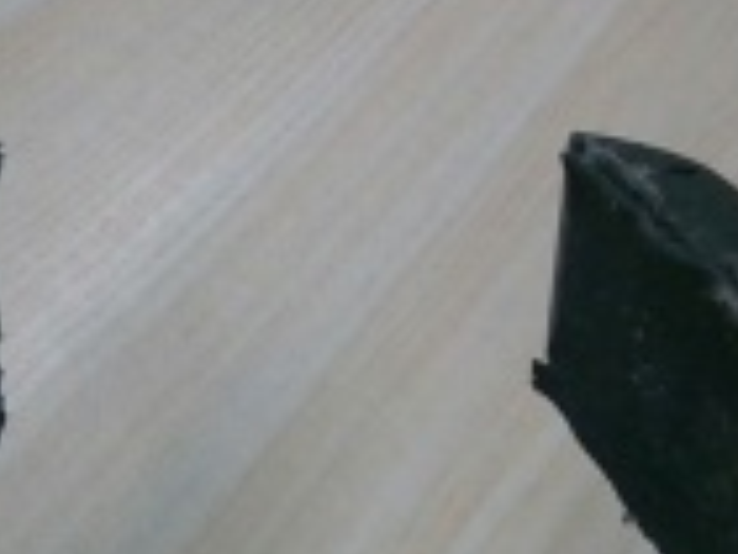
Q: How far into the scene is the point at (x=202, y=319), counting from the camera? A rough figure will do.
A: 7 inches
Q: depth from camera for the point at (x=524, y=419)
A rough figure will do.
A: 7 inches
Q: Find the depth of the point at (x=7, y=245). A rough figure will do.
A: 7 inches
